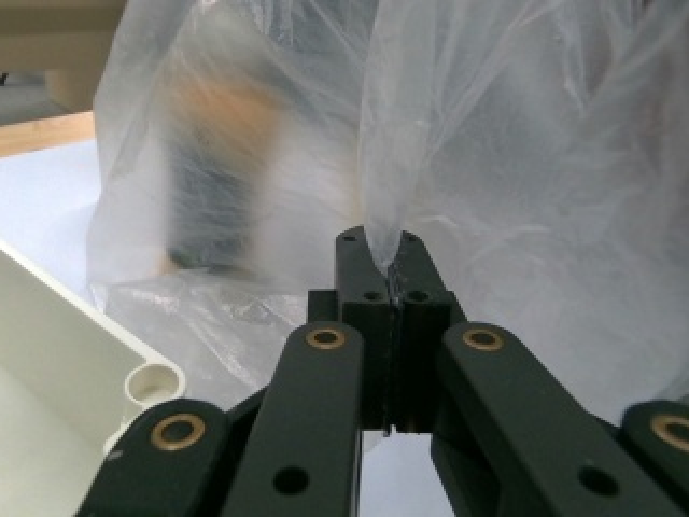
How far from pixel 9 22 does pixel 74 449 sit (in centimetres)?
162.3

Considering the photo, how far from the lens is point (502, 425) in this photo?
5.7cm

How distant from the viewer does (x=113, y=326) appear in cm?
16.3

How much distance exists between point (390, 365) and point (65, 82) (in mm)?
2300

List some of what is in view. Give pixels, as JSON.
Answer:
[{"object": "bottle", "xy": [218, 162]}]

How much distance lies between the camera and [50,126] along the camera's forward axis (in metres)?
0.475

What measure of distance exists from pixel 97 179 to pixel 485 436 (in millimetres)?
396

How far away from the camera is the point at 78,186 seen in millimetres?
364

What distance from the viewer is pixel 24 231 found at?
12.24 inches

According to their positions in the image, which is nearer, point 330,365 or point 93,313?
point 330,365

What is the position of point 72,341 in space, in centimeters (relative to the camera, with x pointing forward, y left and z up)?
(17.7, 10.6, -3.2)

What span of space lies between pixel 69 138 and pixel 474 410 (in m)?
0.515

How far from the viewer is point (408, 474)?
0.771 ft

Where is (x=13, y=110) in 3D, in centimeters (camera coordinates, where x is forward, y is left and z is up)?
(186.2, 136.1, 60.8)

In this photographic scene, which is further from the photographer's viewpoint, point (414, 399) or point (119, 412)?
point (119, 412)

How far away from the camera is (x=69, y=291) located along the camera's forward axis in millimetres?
172

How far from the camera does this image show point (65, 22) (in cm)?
146.8

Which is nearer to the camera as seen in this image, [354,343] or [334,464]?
[334,464]
